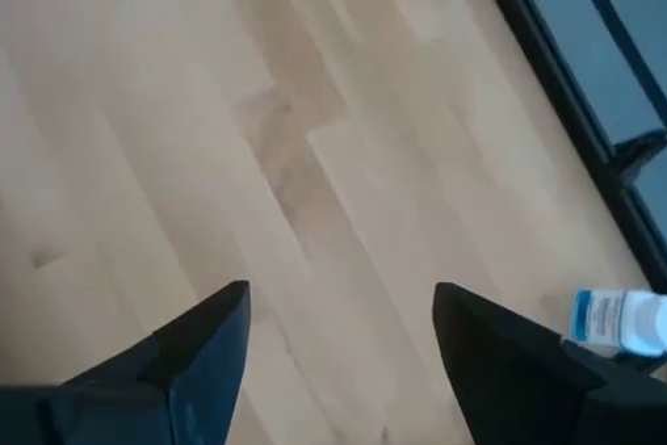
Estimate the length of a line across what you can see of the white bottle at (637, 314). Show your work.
Real size ≈ 5.0 cm
Edges: (630, 351), (642, 291)
Size in the image = √((642 - 630)² + (351 - 291)²) = 61 px
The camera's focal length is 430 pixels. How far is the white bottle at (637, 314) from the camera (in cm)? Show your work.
Depth = focal length × real size / size in the image = 430 × 5.0 / 61 = 35.2 cm
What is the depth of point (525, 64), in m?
0.417
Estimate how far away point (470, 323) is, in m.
0.086
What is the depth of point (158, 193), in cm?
33.9
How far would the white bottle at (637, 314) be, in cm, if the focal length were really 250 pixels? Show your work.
Depth = focal length × real size / size in the image = 250 × 5.0 / 61 = 20.5 cm
